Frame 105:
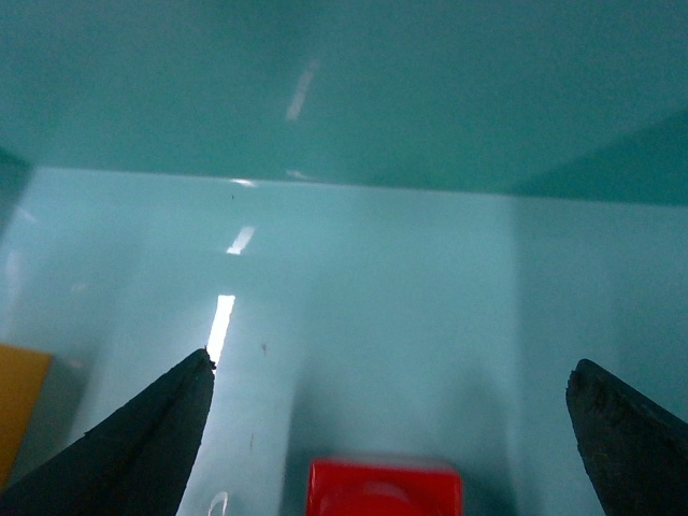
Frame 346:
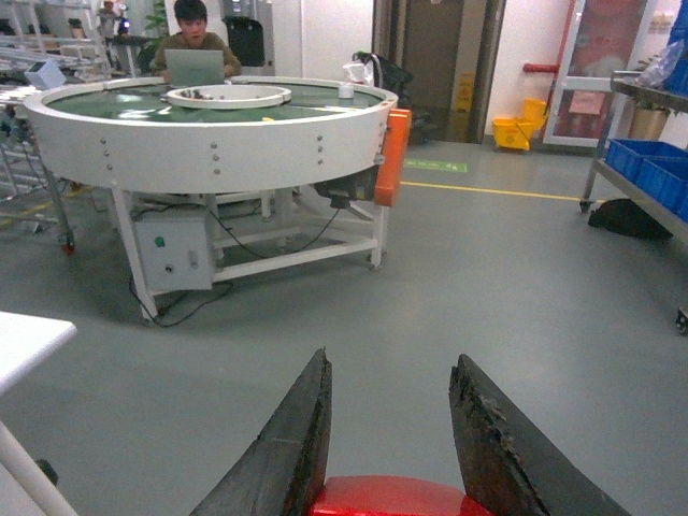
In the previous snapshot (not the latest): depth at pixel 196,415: 9 cm
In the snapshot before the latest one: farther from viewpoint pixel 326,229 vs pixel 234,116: pixel 326,229
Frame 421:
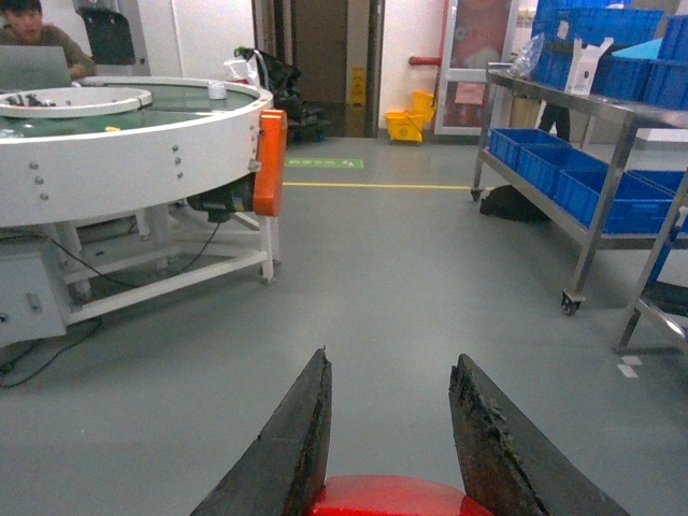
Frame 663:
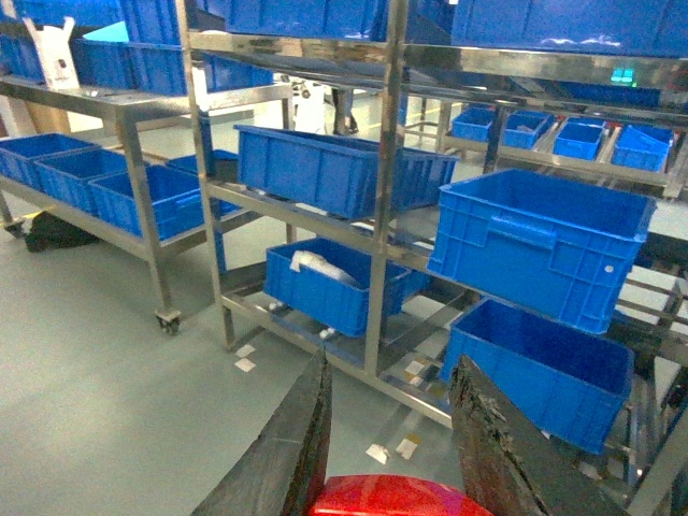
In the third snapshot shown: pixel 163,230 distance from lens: 215 cm
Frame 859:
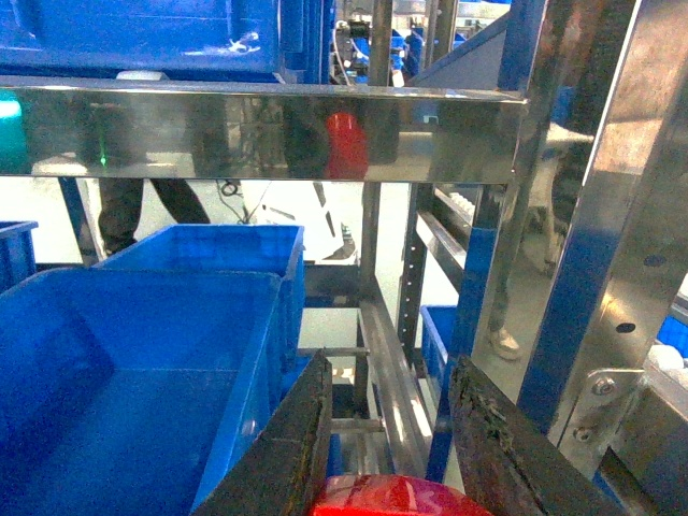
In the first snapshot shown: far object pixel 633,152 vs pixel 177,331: pixel 177,331
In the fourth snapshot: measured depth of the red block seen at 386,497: 8 cm
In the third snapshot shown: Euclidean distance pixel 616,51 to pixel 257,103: 175 cm
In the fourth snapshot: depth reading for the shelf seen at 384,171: 92 cm
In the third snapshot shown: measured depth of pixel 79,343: 171 cm
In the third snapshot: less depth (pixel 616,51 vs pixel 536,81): pixel 616,51
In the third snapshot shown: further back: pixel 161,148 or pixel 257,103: pixel 257,103
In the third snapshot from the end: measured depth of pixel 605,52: 205 cm
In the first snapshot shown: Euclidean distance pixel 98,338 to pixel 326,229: 8 cm
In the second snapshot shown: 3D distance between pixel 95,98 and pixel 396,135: 146 cm
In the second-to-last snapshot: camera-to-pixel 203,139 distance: 127 cm
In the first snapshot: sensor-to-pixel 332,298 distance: 14 cm
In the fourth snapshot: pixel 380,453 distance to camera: 130 cm
